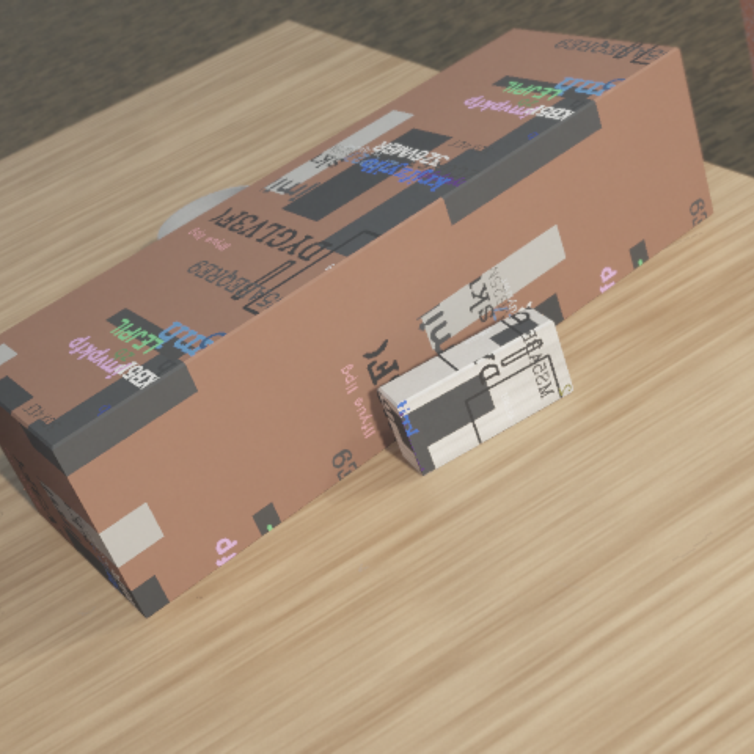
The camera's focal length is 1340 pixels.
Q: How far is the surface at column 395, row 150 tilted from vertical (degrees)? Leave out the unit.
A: 90
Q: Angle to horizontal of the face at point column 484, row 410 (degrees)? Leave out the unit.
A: 90
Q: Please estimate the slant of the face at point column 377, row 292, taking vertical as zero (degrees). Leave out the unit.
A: 0
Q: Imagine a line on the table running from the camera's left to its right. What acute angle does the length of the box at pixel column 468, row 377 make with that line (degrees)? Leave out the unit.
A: 25
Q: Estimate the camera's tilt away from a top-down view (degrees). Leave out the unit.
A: 59
